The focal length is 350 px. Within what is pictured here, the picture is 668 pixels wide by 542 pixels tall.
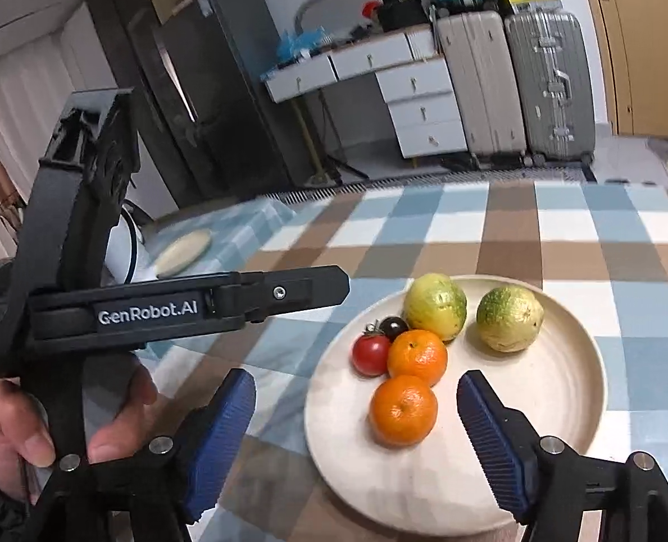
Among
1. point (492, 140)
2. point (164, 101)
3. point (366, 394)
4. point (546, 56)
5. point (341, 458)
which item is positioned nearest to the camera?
point (341, 458)

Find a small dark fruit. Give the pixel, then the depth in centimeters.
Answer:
(392,324), 25.5 centimeters

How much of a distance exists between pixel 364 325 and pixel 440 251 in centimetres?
13.9

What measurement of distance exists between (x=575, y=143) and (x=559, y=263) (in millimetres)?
1436

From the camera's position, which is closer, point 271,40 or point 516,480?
point 516,480

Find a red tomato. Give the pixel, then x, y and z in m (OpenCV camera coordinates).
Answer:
(370,354), at (0.026, 0.060, 0.241)

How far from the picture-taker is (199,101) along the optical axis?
1971 mm

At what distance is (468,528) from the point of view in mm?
125

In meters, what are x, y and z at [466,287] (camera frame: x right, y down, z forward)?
(0.108, 0.013, 0.267)

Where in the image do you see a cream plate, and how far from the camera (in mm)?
[569, 407], 166 mm

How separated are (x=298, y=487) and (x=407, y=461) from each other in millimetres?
77

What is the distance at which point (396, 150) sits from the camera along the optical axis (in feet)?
6.91

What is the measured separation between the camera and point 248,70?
171.9 cm

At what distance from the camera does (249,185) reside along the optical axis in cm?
227.9

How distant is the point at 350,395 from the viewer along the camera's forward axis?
243 millimetres

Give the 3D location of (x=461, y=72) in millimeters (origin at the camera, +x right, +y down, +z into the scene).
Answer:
(562, -920, 1308)

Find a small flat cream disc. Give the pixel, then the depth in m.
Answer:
(182,247), 0.916 m

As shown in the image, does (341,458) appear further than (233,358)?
No

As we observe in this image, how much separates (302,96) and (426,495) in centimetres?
222.9

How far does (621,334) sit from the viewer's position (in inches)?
7.51

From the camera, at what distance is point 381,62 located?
144.4 cm
